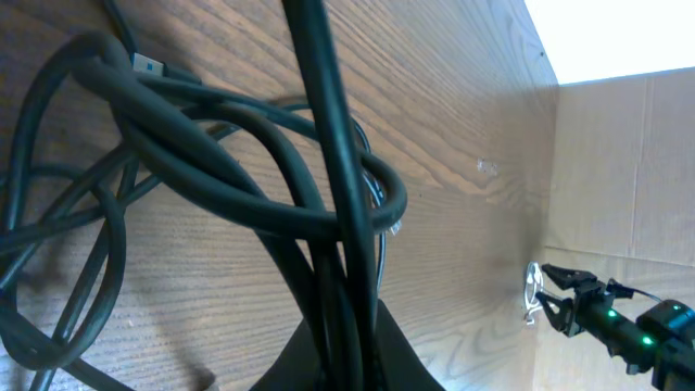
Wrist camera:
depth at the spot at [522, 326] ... 73.5 cm.
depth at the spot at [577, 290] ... 59.1 cm.
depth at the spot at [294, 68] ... 20.5 cm.
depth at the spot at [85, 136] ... 12.9 cm.
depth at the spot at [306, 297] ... 6.7 cm.
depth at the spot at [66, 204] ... 12.3 cm.
